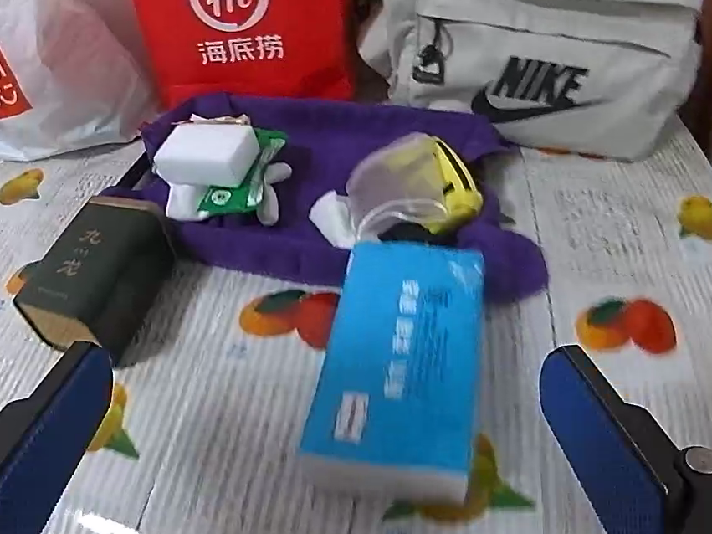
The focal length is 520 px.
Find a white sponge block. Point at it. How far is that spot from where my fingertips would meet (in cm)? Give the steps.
Where the fingertips would meet: pixel (332, 342), depth: about 12.9 cm
White sponge block: pixel (202, 154), depth: about 42.6 cm
Forward = object depth - fingertip depth = 42.6 - 12.9 = 29.7 cm
Right of the fingertips: about -10.8 cm
Down from the fingertips: about -7.5 cm
Straight-line distance = sqrt(forward^2 + right^2 + down^2) = sqrt(29.7^2 + (-10.8)^2 + (-7.5)^2) = 32.5 cm
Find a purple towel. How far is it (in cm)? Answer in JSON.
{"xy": [332, 135], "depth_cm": 53.9}
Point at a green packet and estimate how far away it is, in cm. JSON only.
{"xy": [221, 199], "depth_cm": 42.9}
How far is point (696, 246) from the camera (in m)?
0.376
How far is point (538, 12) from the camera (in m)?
0.443
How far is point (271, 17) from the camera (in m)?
0.510
